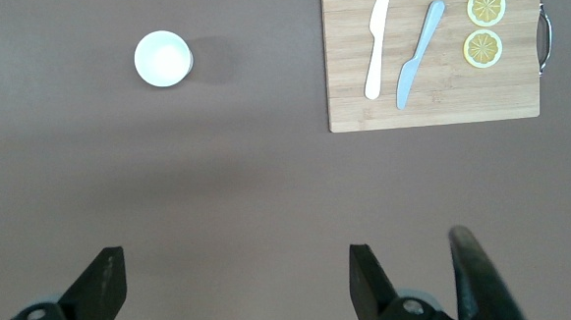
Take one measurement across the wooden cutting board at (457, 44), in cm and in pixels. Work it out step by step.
Actual size: about 32.7 cm
Endpoints: (325, 55), (536, 38)
Size in pixels = sqrt((536 - 325)^2 + (55 - 38)^2) = 212 px
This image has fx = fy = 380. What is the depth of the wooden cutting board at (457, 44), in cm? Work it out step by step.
Distance = focal length * actual size / size in pixels = 380 * 32.7 / 212 = 58.6 cm
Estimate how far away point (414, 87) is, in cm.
58.9
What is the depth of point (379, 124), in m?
0.596
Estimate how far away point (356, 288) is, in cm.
13.9
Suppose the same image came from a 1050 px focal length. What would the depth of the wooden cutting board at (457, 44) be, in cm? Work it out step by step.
Distance = focal length * actual size / size in pixels = 1050 * 32.7 / 212 = 162.0 cm
